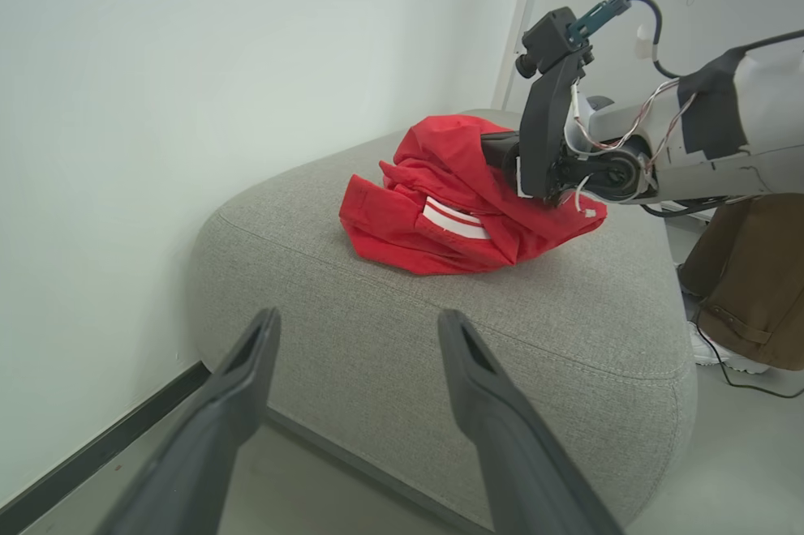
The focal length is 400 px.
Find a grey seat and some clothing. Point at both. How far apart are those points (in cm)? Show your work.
Grey seat: pixel (568, 322), depth ~ 34.5 cm
Clothing: pixel (454, 201), depth ~ 34.6 cm
Difference across the image ~ 14.6 cm
Depth difference = 34.6 - 34.5 = 0.1 cm
Total distance = sqrt(difference across the image**2 + depth difference**2) = sqrt(14.6**2 + 0.1**2) = 14.6 cm
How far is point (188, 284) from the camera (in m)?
0.48
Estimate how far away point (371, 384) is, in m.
0.40
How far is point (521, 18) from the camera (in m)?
1.17
